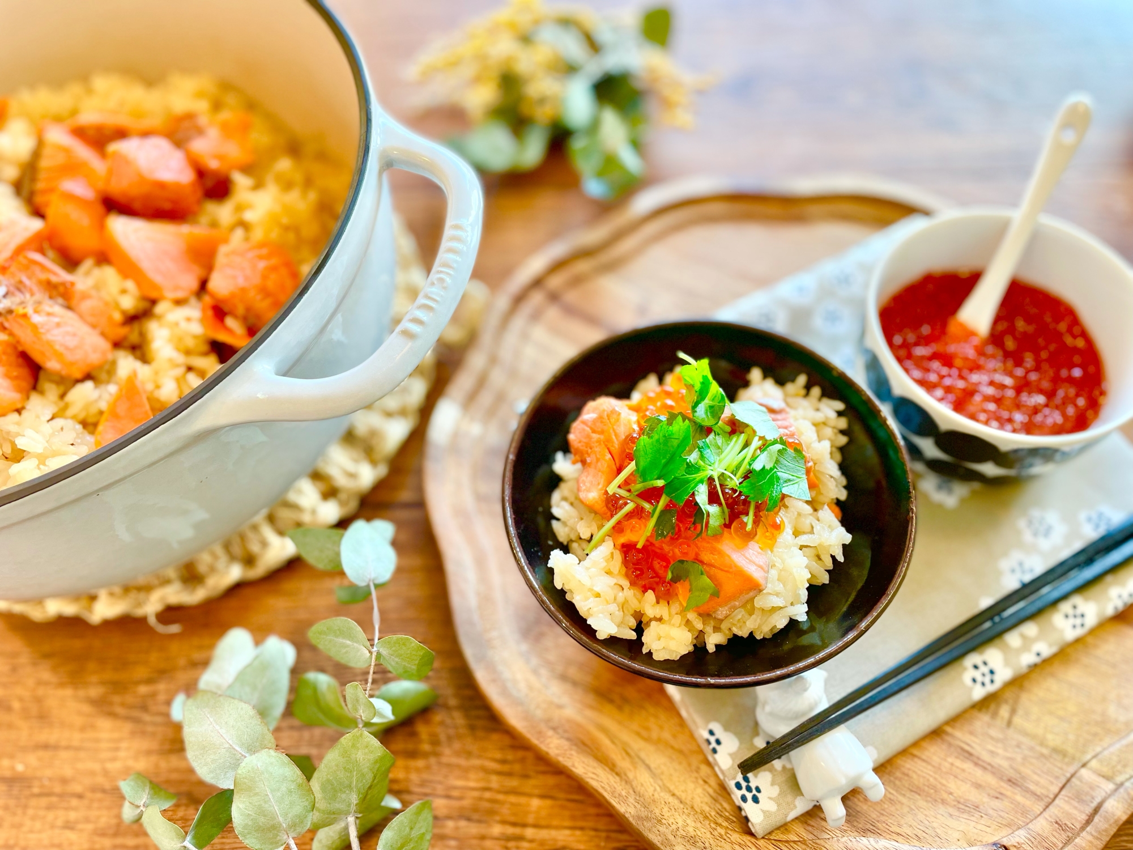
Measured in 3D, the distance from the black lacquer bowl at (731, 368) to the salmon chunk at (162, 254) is 18.9 cm.
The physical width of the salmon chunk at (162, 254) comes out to 3.5 cm.
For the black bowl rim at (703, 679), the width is 11.9 cm.
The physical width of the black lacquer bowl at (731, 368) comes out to 11.3 cm.
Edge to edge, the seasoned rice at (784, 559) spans 8.7 cm.
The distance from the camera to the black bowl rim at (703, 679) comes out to 30.8 cm.
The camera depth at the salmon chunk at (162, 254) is 35.5 cm.
